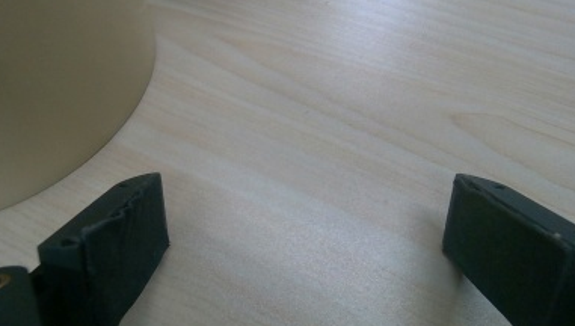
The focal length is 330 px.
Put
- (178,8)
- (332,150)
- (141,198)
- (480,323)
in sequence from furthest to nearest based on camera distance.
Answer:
(178,8) > (332,150) > (480,323) > (141,198)

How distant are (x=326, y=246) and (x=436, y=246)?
1.34 inches

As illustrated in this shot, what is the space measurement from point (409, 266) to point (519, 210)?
0.040m

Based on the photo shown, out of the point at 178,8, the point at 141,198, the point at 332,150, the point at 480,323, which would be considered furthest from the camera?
the point at 178,8

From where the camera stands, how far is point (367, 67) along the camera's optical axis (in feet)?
0.446

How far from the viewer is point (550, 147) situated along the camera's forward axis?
0.121 metres

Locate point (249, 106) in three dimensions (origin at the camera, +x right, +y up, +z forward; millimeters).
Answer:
(-14, 22, 125)

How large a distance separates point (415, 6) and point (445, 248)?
114 millimetres

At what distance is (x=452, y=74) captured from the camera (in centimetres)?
13.5

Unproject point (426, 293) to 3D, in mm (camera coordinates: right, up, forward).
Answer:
(40, -38, 96)

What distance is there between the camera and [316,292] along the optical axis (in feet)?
0.311

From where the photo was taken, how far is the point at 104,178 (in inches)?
4.32

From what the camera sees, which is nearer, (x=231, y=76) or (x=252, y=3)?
(x=231, y=76)

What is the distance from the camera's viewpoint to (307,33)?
14.4 centimetres

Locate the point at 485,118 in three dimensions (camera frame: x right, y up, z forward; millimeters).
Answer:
(74, 17, 126)

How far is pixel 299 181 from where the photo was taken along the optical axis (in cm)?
11.1

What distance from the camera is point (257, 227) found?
103 millimetres

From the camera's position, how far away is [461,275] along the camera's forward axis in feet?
0.324

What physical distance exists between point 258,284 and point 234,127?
5.6cm

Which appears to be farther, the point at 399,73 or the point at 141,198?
the point at 399,73

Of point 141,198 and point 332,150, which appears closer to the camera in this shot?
point 141,198

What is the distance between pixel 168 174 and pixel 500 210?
0.095 meters

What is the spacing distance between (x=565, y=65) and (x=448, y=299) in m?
0.115
